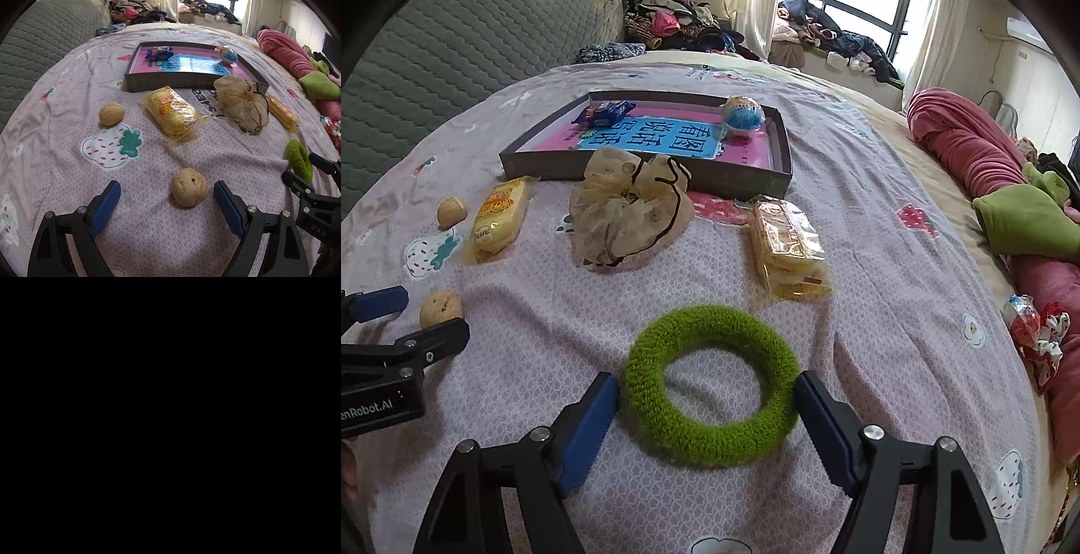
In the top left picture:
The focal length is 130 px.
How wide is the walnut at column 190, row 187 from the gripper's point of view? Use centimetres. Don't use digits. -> Three centimetres.
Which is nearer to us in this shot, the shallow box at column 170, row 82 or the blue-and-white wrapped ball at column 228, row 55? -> The shallow box.
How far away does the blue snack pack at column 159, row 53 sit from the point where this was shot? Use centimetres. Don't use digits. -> Twenty-seven centimetres.
